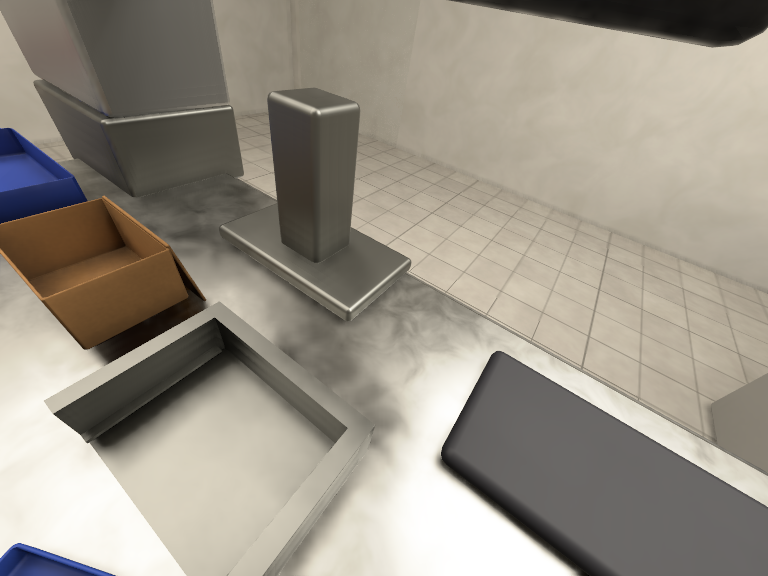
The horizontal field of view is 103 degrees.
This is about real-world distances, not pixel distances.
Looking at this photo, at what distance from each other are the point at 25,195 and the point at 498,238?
2.74 m

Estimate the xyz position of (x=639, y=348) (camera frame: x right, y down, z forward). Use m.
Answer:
(1.635, 0.387, 1.953)

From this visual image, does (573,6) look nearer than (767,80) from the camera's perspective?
Yes

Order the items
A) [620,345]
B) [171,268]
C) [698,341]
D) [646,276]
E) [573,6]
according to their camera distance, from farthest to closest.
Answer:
[646,276] → [698,341] → [620,345] → [171,268] → [573,6]

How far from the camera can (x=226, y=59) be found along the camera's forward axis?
3.63 meters

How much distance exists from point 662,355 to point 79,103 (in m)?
2.84

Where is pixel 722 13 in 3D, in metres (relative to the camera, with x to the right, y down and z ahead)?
(0.207, -0.168, 0.187)

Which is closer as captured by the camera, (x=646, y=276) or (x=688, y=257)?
(x=646, y=276)

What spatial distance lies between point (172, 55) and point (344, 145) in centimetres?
45.1

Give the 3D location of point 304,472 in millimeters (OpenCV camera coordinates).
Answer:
(-87, 202, 333)

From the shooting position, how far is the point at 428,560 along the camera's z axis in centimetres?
29.9

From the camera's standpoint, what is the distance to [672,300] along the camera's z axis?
240.0cm

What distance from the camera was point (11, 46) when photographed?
2375 millimetres

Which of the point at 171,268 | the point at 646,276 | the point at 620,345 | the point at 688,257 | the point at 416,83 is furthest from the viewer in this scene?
the point at 416,83

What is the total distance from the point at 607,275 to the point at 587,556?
2.80 metres

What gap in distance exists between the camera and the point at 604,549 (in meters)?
0.30

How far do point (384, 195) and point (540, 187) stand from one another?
1.73 m

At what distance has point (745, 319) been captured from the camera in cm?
235.7

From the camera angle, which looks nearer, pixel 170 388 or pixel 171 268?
pixel 170 388

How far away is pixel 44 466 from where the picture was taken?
0.31 meters

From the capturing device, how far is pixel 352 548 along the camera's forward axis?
0.30 m

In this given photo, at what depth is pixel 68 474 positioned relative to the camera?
12.07 inches

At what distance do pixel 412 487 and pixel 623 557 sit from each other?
0.21m
